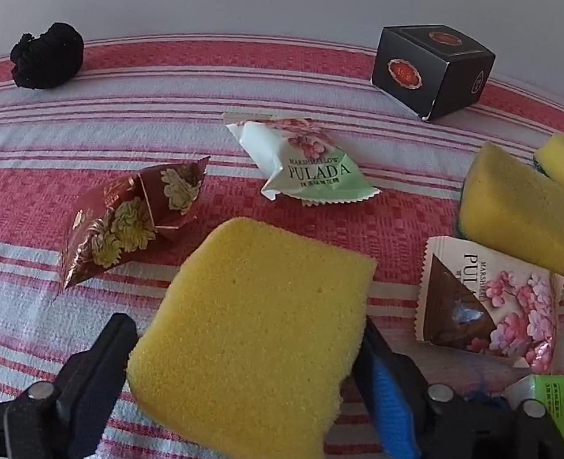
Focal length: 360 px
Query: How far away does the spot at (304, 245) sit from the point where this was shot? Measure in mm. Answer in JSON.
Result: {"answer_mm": 107}
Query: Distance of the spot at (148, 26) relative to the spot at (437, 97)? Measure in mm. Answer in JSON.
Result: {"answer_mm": 255}
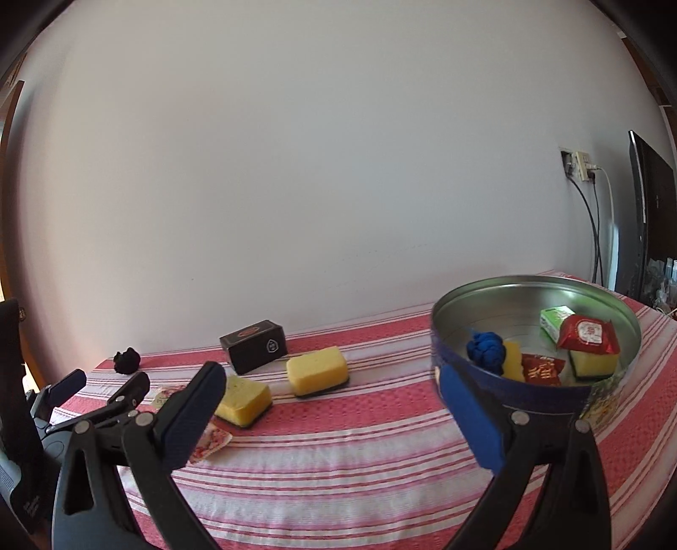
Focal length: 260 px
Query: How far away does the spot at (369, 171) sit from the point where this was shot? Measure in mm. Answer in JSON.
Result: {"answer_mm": 400}
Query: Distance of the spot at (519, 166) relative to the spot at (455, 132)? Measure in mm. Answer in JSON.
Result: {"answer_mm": 173}
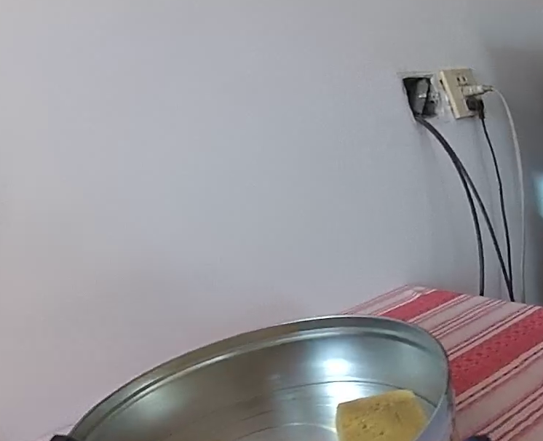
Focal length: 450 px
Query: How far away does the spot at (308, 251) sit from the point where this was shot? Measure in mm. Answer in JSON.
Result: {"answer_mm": 567}
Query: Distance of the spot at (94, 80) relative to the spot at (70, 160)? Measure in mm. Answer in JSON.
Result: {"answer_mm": 99}
